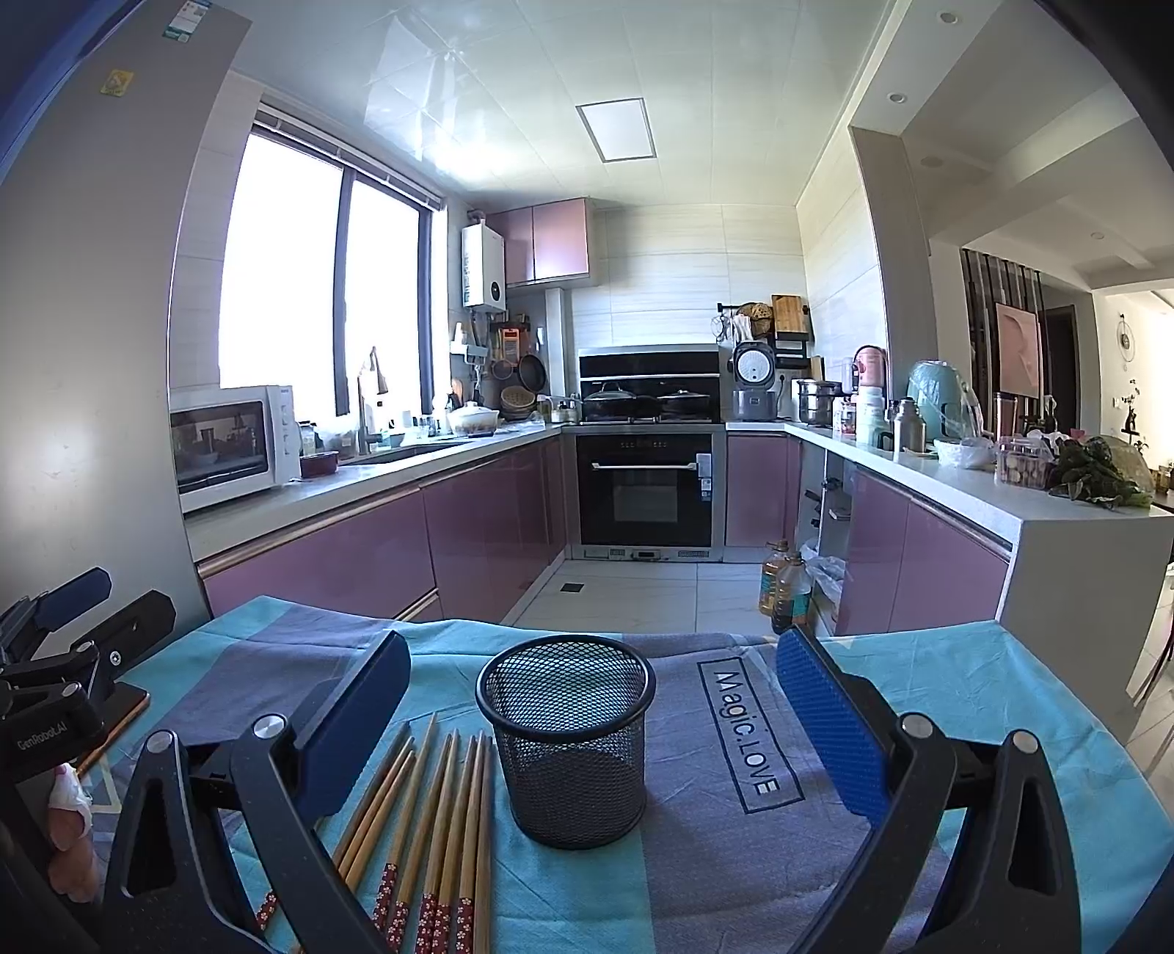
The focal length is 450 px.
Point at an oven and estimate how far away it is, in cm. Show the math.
Position in the image: (650, 485)
Edges: (577, 490), (723, 493)
Size in pixels = √((723 - 577)² + (493 - 490)²) = 146 px
Physical size ≈ 83.6 cm
Depth = focal length · physical size / size in pixels = 450 · 83.6 / 146 = 257.7 cm
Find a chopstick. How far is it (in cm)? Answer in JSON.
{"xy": [454, 856], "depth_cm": 18.0}
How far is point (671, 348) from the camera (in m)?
2.686
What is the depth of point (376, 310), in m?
1.952
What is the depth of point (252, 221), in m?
1.047
